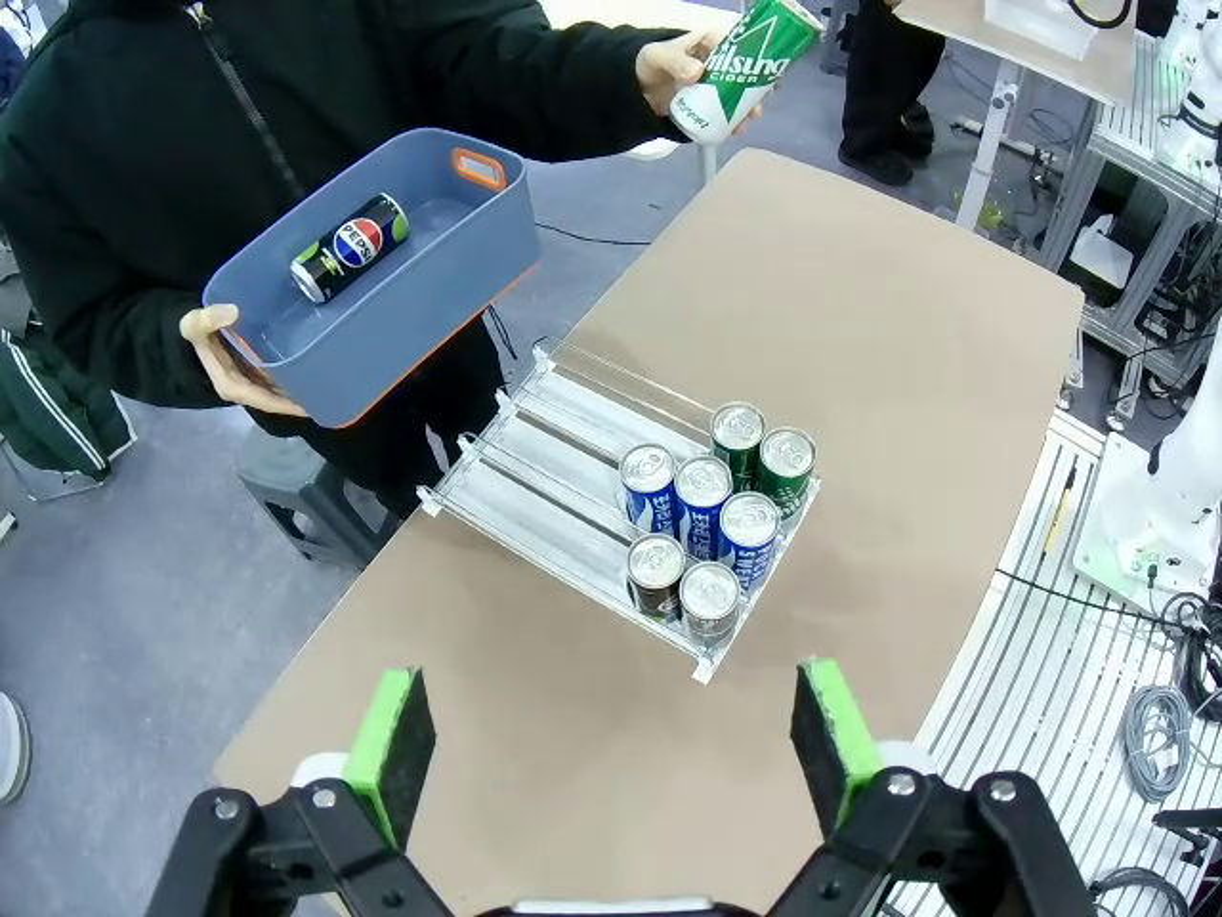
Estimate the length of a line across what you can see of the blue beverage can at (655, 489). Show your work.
Physical span ~ 4.5 cm
Endpoints: (625, 493), (675, 488)
Apparent span = sqrt((675 - 625)**2 + (493 - 488)**2) = 50 px
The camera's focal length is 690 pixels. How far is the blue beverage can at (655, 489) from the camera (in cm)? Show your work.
Distance from the camera = focal length * physical span / apparent span = 690 * 4.5 / 50 = 62.1 cm
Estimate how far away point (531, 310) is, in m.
2.15
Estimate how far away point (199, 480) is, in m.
1.94
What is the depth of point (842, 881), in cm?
7.3
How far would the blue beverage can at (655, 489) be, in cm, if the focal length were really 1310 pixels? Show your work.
Distance from the camera = focal length * physical span / apparent span = 1310 * 4.5 / 50 = 117.9 cm
